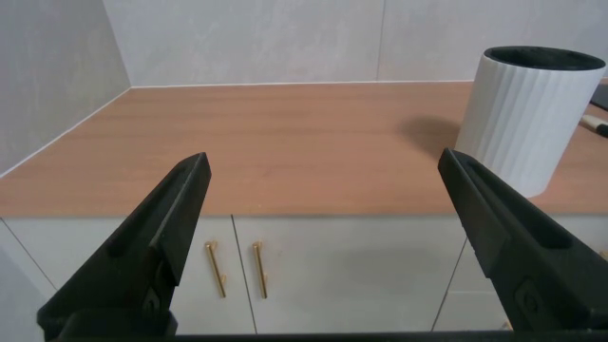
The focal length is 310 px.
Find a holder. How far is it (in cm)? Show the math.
Pixel: (532, 114)
Edge pixels: (474, 82), (573, 133)
Span in the image = √((573 − 474)² + (133 − 82)²) = 111 px
Physical span ≈ 14.8 cm
Depth = focal length × physical span / span in the image = 310 × 14.8 / 111 = 41.3 cm
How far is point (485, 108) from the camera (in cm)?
43.7
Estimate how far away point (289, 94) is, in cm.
86.5
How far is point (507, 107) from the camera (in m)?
0.415
